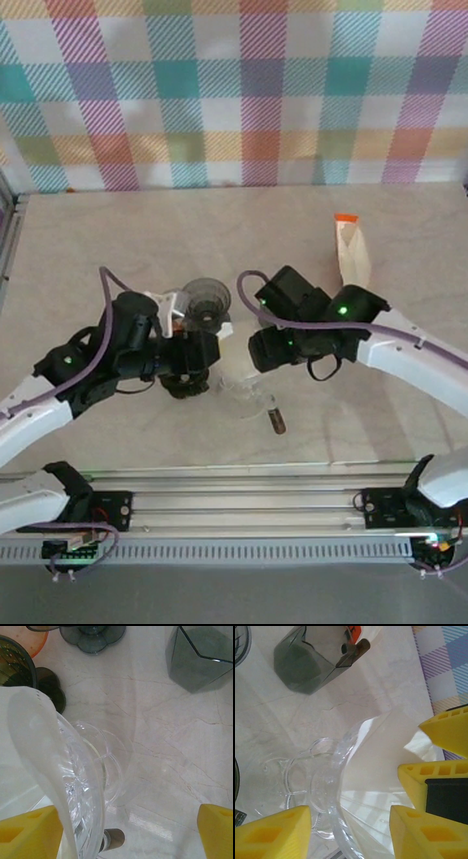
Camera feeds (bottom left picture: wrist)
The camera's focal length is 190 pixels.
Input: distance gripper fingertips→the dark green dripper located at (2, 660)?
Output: It's 23.8 centimetres.
